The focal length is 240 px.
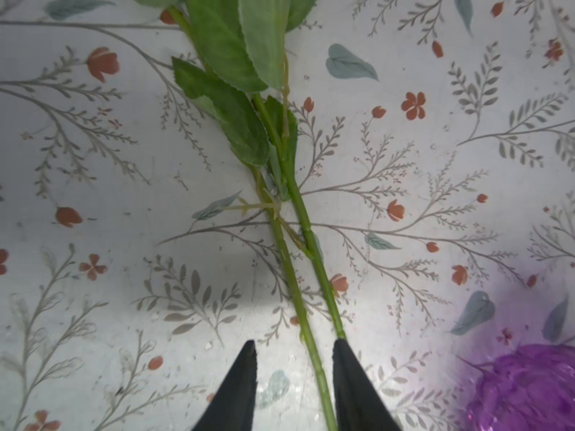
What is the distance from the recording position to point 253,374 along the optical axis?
0.085 meters

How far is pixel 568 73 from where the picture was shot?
0.155 meters

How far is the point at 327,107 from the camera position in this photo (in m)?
0.138

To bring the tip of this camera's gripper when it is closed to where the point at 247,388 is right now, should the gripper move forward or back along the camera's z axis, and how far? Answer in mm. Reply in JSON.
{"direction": "back", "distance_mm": 20}

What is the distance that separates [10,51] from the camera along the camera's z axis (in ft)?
0.400

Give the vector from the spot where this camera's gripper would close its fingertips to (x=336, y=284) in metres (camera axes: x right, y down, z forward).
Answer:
(0.026, -0.014, 0.044)

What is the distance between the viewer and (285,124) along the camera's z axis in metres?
0.129

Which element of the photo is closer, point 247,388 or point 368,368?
point 247,388

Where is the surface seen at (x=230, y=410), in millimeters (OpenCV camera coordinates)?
(-15, 47, 63)

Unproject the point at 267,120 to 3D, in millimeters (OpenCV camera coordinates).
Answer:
(-10, -46, 127)

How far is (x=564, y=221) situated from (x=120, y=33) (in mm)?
285

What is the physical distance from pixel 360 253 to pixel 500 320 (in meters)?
0.102

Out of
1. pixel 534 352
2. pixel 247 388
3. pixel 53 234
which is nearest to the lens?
pixel 247 388

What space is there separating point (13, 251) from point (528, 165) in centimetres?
29.5

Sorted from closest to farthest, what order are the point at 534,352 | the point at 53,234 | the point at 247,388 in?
1. the point at 247,388
2. the point at 53,234
3. the point at 534,352

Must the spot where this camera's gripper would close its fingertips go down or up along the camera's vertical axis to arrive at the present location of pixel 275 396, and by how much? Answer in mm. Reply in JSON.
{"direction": "down", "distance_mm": 43}

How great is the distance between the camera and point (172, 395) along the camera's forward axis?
129 millimetres

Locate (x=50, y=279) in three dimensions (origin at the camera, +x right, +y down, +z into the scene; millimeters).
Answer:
(-117, 29, 123)

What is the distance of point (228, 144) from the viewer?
0.132 meters

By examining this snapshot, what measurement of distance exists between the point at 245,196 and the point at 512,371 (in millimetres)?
189

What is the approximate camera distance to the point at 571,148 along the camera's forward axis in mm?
155

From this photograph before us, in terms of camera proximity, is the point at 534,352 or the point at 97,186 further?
the point at 534,352

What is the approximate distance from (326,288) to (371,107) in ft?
0.334

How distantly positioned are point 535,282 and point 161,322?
0.228 m

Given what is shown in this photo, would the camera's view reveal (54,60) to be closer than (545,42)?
Yes

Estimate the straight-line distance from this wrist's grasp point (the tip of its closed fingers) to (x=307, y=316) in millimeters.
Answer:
43

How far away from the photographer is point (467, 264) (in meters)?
0.147
